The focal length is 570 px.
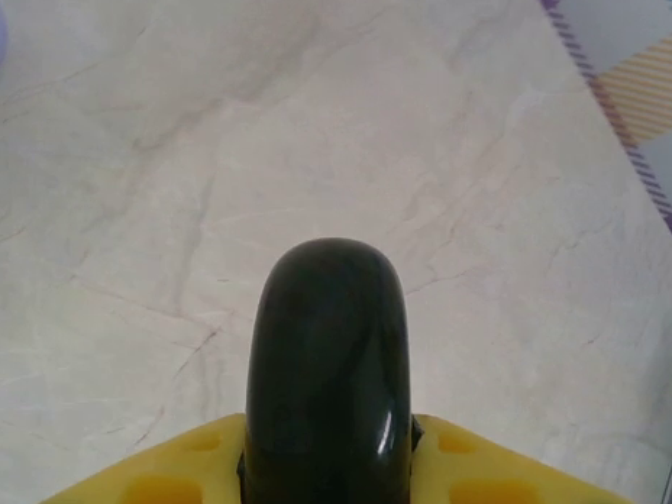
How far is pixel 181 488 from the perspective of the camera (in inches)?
2.65

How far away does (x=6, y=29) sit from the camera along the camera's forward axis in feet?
0.648

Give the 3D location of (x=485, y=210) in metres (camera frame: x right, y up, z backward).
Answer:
(0.099, 0.028, -0.377)

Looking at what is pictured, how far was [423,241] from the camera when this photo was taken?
1.076ft

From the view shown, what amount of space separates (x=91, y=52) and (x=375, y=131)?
0.525 ft

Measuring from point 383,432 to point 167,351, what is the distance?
16.9 cm

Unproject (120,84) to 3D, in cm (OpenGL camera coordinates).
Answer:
(-9.1, 7.1, -23.7)

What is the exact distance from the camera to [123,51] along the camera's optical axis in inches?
9.55

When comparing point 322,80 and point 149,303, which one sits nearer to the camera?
point 149,303

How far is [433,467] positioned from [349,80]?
290mm

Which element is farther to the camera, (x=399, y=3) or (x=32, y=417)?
(x=399, y=3)

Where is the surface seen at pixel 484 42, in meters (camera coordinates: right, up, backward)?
(0.118, 0.167, -0.450)

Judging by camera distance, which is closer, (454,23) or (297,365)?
(297,365)

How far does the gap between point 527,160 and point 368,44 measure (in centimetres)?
16.1

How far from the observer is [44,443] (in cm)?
18.1

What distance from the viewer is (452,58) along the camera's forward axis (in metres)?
0.411

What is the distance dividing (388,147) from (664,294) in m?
0.331

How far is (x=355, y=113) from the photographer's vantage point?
1.069 feet

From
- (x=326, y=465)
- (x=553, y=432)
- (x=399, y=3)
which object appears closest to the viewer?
(x=326, y=465)

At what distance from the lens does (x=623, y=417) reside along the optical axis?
405mm

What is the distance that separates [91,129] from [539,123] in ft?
1.187

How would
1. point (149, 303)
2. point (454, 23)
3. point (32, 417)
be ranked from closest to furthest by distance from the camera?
point (32, 417), point (149, 303), point (454, 23)

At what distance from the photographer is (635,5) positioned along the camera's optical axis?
0.565m
